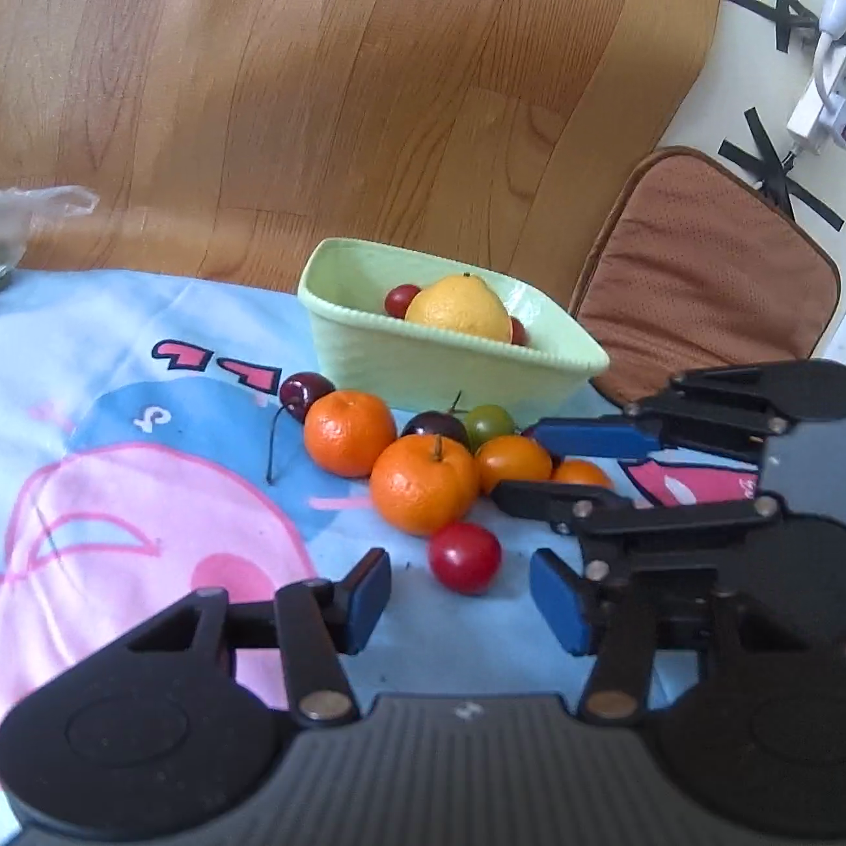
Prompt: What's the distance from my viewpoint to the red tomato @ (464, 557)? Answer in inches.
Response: approximately 6.3 inches

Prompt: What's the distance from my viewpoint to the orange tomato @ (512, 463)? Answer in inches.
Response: approximately 7.7 inches

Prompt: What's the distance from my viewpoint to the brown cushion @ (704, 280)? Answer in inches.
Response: approximately 16.9 inches

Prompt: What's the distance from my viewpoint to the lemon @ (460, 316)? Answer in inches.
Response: approximately 10.3 inches

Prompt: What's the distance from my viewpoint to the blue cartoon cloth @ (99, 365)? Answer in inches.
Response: approximately 7.7 inches

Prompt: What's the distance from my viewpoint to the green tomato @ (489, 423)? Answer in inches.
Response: approximately 8.8 inches

